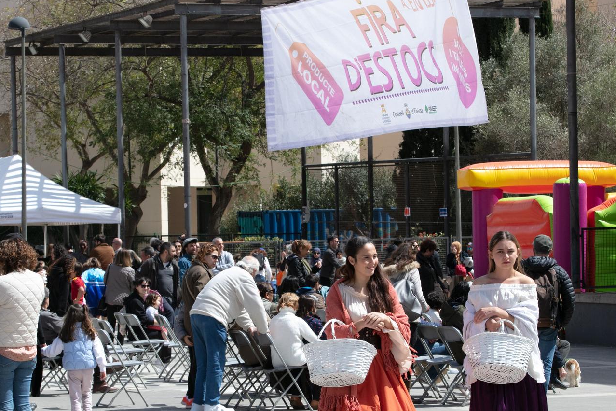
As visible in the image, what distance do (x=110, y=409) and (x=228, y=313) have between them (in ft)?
6.49

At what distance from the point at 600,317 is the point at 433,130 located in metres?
22.2

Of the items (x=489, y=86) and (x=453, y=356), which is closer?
(x=453, y=356)

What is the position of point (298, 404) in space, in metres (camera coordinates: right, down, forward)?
(-0.10, 2.12, 13.54)

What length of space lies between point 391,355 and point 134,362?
276 inches

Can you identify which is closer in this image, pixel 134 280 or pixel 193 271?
pixel 193 271

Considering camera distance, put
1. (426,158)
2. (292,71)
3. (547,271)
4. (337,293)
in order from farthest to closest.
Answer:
(426,158)
(292,71)
(547,271)
(337,293)

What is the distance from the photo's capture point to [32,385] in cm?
1520

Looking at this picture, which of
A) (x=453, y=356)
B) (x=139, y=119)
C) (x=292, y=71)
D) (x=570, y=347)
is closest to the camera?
(x=453, y=356)

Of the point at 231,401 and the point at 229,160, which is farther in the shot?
the point at 229,160

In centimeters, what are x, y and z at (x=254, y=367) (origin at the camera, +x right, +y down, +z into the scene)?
(-56, 172, 1350)

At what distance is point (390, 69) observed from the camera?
22.1 m

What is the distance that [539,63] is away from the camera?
41.8 m

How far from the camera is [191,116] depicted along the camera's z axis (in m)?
39.3

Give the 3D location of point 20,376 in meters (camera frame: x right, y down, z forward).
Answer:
(-2.08, 1.23, 9.12)

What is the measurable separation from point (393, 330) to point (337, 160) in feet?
143

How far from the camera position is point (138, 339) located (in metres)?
17.9

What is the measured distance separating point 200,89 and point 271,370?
1080 inches

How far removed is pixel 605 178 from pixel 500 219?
7.84 ft

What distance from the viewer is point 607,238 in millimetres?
20344

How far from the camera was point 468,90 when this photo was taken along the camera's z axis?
73.9ft

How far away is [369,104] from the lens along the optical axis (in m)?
22.0

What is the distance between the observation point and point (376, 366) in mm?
7441
